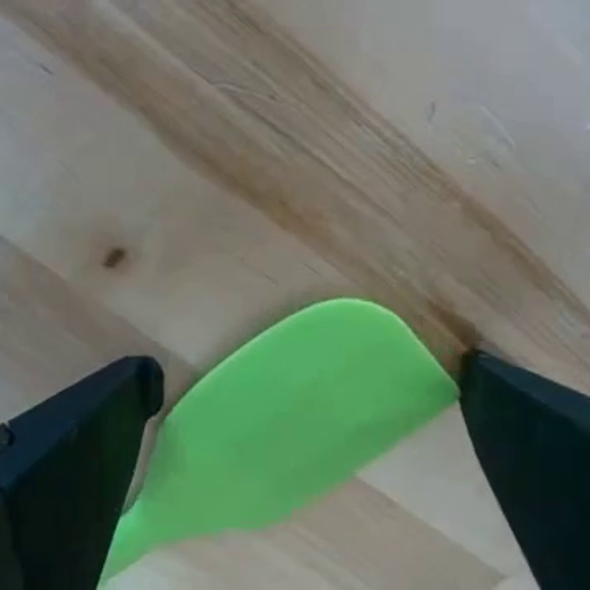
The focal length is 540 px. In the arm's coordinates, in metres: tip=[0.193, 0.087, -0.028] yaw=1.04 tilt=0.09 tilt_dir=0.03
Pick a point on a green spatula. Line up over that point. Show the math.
Green spatula: at (325, 390)
Where the gripper would land: (315, 381)
Offset right in the picture ≈ -0.001 m
Offset up in the picture ≈ 0.008 m
Picture right, in the arm's axes = (cos(yaw), sin(yaw)) = (cos(1.04), sin(1.04)) = (0.506, 0.862)
Picture up, in the arm's axes = (-sin(yaw), cos(yaw)) = (-0.862, 0.506)
Move = offset right * picture right + offset up * picture up = -0.001 * (0.506, 0.862) + 0.008 * (-0.862, 0.506) = (-0.007, 0.003) m
Target = tip + move = (0.193, 0.087) + (-0.007, 0.003) = (0.186, 0.090) m
Length of the move = sqrt((-0.007)^2 + 0.003^2) = 0.008 m
Already lined up (within 0.02 m)? 0.008 < 0.02, so yes
